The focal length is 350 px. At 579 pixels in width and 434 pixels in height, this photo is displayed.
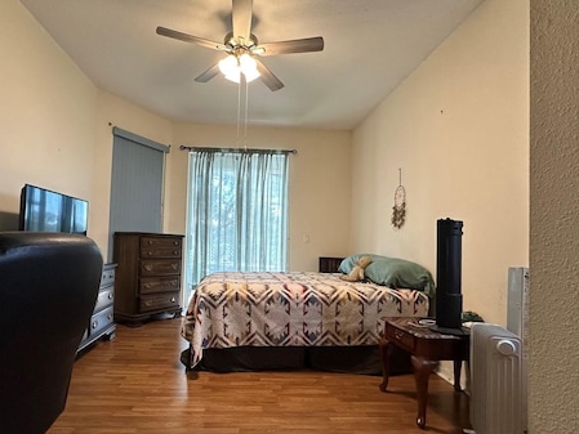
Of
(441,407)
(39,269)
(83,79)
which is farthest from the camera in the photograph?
(83,79)

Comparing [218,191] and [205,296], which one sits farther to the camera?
[218,191]

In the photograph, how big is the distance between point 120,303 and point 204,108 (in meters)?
2.60

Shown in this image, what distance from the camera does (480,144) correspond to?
254 centimetres

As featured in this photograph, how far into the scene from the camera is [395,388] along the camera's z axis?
2.53 metres

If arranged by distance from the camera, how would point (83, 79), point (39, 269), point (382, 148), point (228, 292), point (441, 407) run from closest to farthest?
1. point (39, 269)
2. point (441, 407)
3. point (228, 292)
4. point (83, 79)
5. point (382, 148)

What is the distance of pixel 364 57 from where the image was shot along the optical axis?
327 centimetres

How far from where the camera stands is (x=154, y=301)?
4016mm

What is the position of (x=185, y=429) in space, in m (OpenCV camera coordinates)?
(-0.57, 1.14, 1.78)

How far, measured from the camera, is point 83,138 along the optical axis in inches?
139

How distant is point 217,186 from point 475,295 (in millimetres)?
3470

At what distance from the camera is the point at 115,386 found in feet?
7.29

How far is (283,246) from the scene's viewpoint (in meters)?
5.05

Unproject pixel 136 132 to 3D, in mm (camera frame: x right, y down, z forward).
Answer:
(-1990, -1090, 4347)

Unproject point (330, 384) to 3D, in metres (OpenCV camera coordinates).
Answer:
(0.28, 1.21, 2.52)

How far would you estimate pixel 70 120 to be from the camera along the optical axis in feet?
10.7

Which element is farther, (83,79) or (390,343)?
(83,79)

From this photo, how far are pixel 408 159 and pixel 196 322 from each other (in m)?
2.54

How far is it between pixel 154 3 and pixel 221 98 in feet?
5.56

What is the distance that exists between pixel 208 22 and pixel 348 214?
3306 millimetres

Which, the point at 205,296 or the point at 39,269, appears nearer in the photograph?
the point at 39,269

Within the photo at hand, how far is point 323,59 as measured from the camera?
3.28 m

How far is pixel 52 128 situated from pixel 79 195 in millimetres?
782
